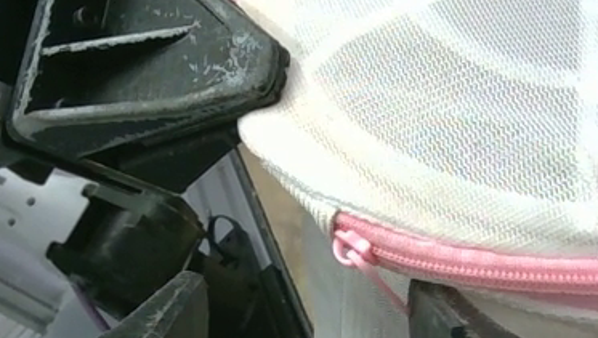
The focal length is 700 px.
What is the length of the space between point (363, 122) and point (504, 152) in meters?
0.028

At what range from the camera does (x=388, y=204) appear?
129 mm

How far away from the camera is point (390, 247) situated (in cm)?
12.6

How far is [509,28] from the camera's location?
0.461 feet

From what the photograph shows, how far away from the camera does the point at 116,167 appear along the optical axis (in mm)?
210

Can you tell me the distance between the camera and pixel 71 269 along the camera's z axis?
0.435 meters

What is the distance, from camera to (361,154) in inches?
5.30

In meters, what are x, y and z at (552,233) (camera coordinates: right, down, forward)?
(0.042, 0.011, 0.115)

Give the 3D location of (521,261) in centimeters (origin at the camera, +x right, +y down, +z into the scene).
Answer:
(3.8, 1.6, 11.6)

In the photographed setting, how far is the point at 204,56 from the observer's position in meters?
0.168

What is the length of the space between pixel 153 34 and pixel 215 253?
41.9 centimetres

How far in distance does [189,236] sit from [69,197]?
8.2 cm

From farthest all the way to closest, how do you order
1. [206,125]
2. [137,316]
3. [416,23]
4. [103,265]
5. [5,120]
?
[103,265] > [5,120] > [206,125] > [416,23] > [137,316]

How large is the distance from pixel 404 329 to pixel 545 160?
49 millimetres

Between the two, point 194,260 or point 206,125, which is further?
point 194,260

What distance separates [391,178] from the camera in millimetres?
129

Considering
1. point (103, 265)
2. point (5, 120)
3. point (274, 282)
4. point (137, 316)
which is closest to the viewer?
point (137, 316)

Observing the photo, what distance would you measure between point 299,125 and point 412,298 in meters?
0.043

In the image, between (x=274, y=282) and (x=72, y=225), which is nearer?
(x=72, y=225)

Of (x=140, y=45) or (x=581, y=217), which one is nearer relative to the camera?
(x=581, y=217)

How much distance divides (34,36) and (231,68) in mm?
76

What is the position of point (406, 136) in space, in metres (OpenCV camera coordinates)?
(0.020, -0.006, 0.132)

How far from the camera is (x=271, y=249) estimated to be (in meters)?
0.577
